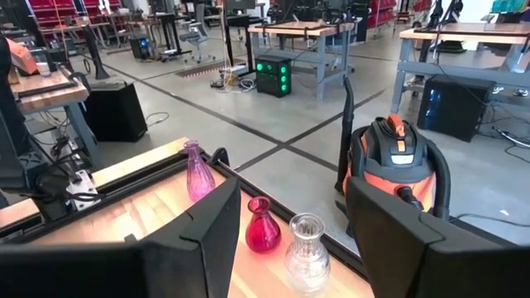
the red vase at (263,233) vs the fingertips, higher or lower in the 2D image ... lower
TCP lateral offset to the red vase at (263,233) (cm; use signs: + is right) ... -1
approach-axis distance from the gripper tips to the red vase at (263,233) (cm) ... 31
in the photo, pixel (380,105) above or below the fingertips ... above
